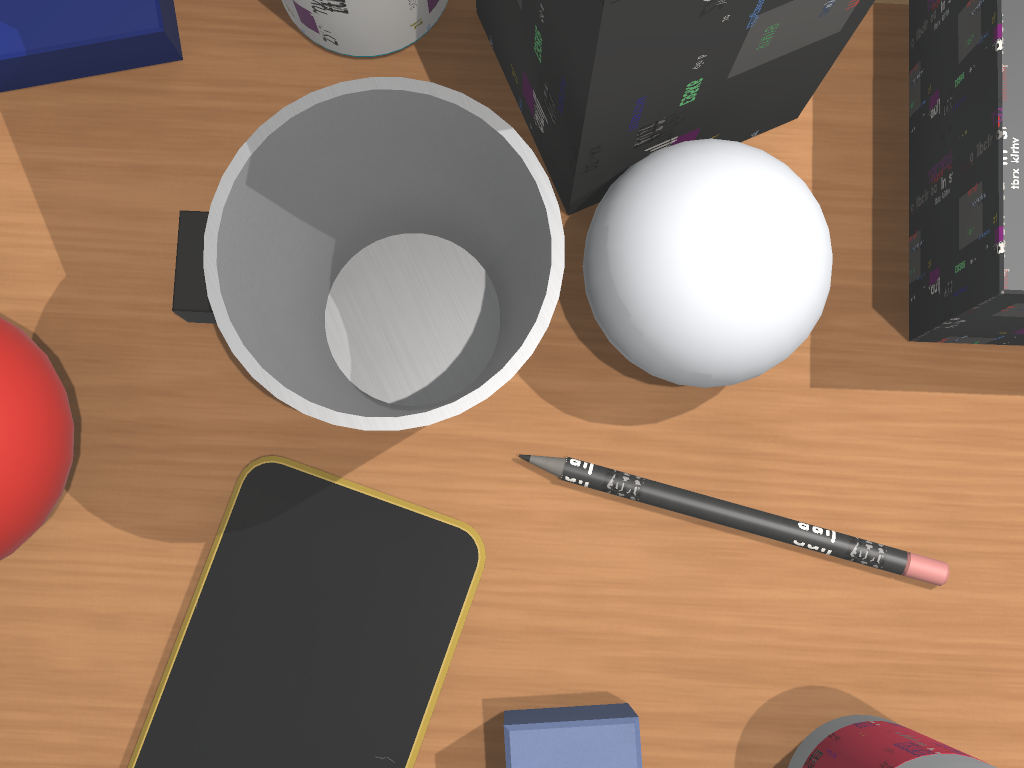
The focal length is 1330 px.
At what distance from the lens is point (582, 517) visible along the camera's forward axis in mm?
386

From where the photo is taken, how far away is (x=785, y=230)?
0.332 metres

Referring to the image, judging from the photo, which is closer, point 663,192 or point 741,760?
point 663,192

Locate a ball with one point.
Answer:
(707,263)

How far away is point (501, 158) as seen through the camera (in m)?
0.315

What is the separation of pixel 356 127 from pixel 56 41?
0.370 feet

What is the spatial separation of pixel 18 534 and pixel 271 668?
3.06 inches

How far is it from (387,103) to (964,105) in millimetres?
153

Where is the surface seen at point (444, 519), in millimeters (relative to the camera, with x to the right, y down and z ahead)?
(-19, 38, 378)

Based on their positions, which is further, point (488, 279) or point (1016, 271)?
point (488, 279)

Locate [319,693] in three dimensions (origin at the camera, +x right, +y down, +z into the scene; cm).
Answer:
(-5.4, 8.6, 37.1)

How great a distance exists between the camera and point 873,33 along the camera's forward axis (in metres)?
0.404

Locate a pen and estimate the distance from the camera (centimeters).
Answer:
(744,518), 37.9 centimeters

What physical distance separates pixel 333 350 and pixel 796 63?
0.152 metres

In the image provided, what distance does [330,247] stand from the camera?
374 mm

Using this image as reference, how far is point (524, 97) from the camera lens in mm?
382

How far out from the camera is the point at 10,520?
1.109 feet

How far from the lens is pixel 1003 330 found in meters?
0.368
